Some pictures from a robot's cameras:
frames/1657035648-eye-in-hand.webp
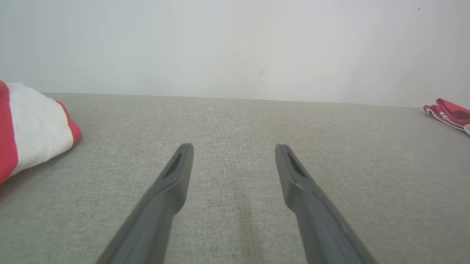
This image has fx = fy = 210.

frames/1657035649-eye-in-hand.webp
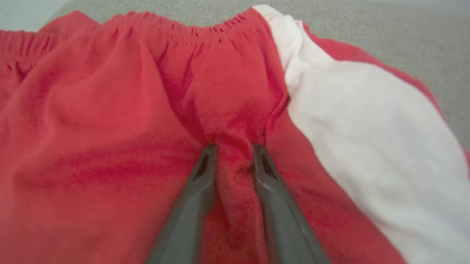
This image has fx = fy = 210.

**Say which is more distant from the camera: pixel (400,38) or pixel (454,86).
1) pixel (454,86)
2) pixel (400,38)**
2

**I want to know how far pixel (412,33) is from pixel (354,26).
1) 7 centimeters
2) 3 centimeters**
2

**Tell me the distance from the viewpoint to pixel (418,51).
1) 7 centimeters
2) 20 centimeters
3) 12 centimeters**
3

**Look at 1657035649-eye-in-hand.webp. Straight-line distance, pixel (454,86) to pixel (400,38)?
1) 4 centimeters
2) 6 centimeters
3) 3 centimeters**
1

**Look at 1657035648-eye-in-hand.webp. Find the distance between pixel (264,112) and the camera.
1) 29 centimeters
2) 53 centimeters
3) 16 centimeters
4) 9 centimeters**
1

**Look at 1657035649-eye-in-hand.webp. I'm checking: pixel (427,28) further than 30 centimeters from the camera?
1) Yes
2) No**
2

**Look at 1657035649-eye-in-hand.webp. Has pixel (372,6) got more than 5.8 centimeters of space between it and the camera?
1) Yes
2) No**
1

